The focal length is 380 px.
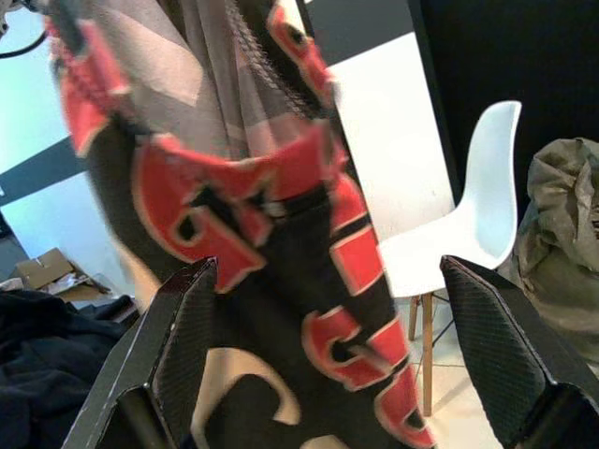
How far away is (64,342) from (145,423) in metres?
0.616

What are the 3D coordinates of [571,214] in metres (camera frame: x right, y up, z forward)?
(0.675, 0.006, 0.912)

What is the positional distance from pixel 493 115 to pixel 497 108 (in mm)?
19

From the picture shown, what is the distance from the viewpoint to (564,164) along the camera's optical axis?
100.5cm

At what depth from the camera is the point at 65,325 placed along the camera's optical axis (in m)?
0.607

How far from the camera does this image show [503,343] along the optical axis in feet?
0.262

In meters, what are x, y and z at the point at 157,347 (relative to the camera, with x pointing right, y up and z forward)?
(-0.027, -0.025, 0.073)

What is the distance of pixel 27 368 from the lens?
518 mm

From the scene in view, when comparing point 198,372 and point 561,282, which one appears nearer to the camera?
point 198,372

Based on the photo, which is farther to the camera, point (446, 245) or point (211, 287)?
point (446, 245)

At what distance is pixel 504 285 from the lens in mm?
91

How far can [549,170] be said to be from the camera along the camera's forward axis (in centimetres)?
99.8

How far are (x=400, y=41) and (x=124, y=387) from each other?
126.8 cm

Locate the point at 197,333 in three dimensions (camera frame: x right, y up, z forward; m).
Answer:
(-0.023, -0.027, 0.089)

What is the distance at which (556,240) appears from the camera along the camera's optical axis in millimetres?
946

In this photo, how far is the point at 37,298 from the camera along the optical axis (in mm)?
602

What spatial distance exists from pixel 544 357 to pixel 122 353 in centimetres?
8.1

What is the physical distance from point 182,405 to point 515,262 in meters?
1.196

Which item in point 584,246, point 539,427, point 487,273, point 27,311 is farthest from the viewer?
point 584,246

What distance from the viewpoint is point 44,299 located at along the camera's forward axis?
1.988 feet

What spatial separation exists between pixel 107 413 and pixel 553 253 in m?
1.146

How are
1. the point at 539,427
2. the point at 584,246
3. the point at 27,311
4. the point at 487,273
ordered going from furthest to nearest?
the point at 584,246
the point at 27,311
the point at 487,273
the point at 539,427

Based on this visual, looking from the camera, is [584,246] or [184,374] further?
[584,246]
